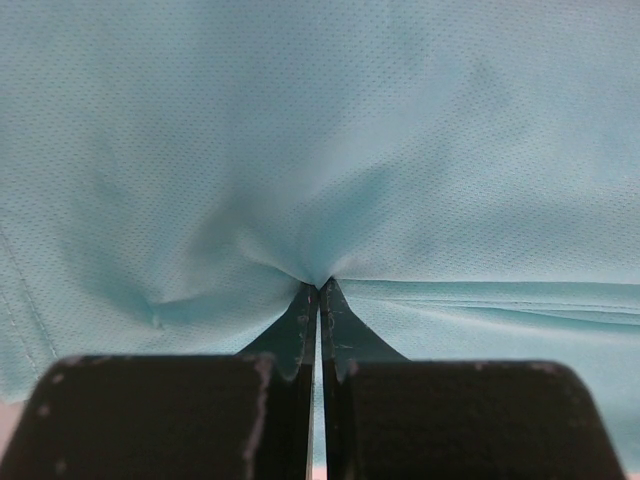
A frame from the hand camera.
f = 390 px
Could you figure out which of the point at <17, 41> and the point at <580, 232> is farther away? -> the point at <580, 232>
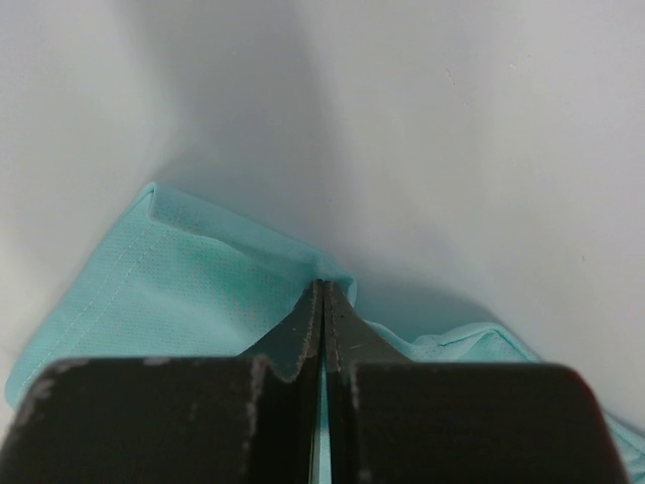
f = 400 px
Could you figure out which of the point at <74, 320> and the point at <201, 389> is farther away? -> the point at <74, 320>
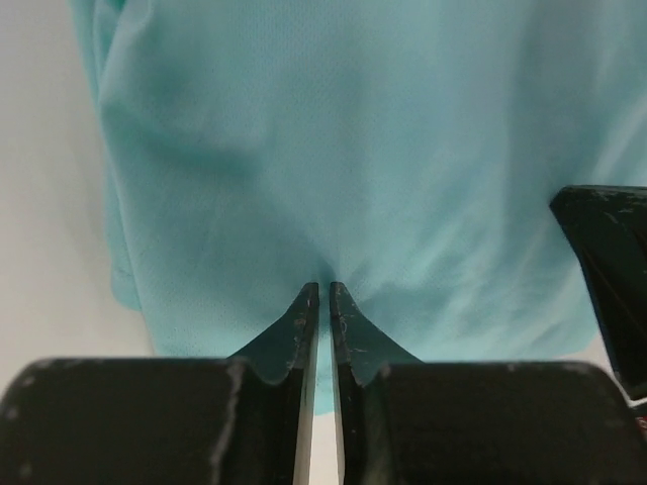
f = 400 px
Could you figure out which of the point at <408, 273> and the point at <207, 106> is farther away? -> the point at <408, 273>
